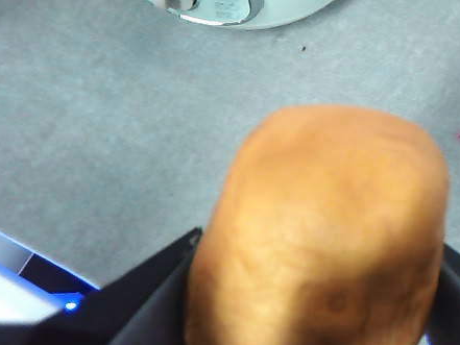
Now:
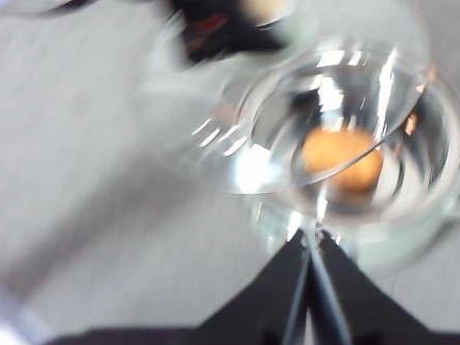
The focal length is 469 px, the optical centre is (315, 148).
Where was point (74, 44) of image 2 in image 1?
out of view
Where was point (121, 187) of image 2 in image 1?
out of view
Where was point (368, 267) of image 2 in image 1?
[272, 15]
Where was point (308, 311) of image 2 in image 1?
on the gripper
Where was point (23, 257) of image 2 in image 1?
out of view
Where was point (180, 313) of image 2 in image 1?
[23, 90]
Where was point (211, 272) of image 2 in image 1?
[59, 37]
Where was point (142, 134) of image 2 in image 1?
out of view
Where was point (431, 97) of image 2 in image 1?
out of view
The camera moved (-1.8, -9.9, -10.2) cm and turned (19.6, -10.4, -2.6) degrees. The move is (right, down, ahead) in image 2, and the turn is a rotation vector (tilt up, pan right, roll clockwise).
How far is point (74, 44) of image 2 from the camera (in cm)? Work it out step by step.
Same point in image 1: out of view, so can't triangulate
Depth by eye: about 73.6 cm
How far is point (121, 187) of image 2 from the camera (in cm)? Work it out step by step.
Same point in image 1: out of view, so can't triangulate
Depth by eye: about 60.5 cm
